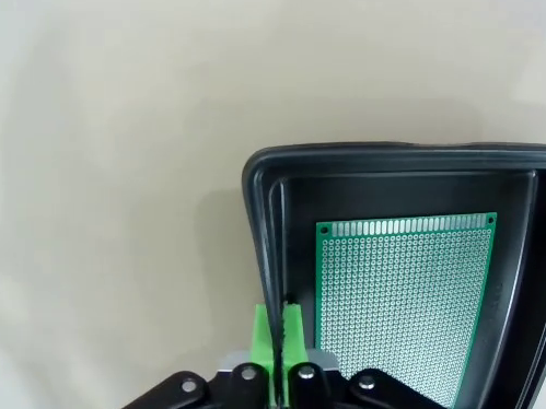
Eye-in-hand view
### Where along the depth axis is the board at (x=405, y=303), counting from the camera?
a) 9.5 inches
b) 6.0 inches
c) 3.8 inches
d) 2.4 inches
b) 6.0 inches

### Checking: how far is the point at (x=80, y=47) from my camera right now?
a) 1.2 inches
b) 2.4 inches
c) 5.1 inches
c) 5.1 inches

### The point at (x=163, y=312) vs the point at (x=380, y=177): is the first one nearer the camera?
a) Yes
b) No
b) No

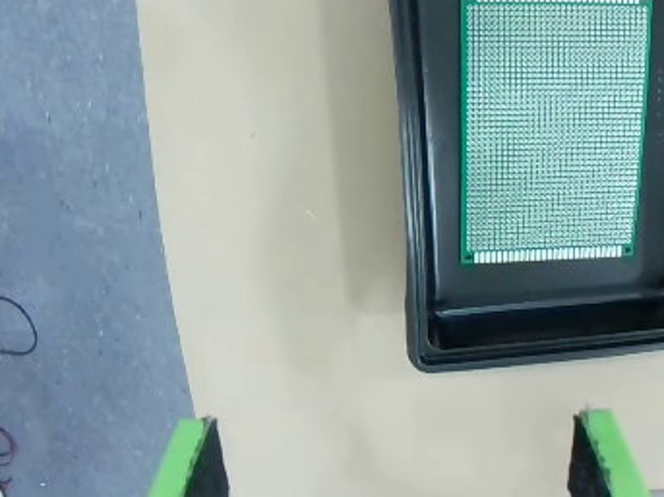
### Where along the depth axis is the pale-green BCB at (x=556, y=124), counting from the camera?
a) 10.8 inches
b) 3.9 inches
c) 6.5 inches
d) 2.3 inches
a) 10.8 inches

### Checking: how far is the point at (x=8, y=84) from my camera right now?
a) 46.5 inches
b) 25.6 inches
a) 46.5 inches

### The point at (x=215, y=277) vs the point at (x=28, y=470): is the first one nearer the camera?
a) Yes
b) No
a) Yes

